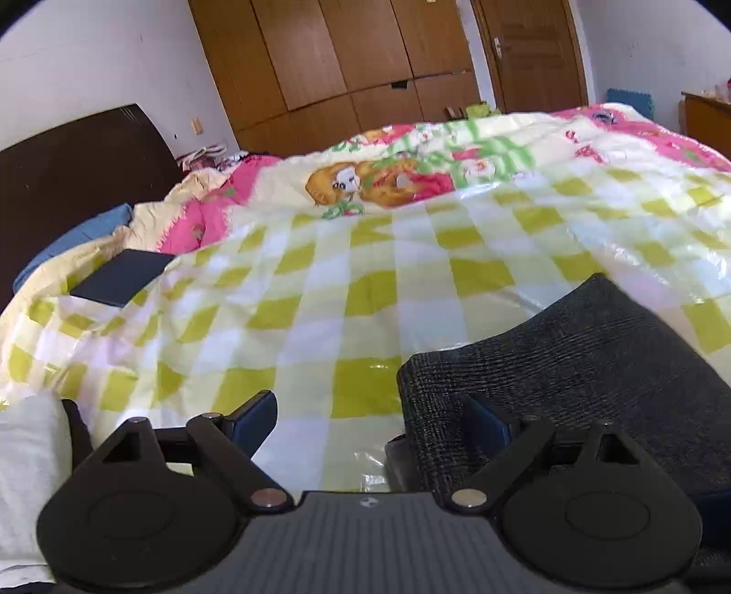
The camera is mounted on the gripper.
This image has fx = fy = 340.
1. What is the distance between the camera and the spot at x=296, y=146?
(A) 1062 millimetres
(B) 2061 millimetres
B
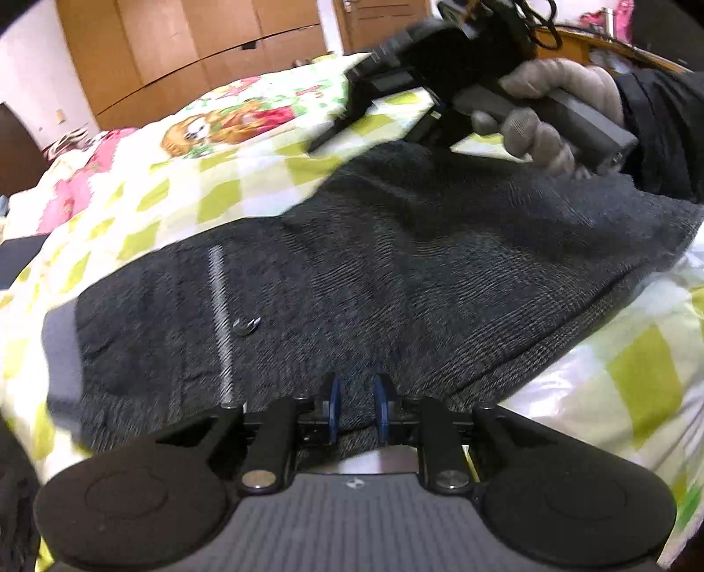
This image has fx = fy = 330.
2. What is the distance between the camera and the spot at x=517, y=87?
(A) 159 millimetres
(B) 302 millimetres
A
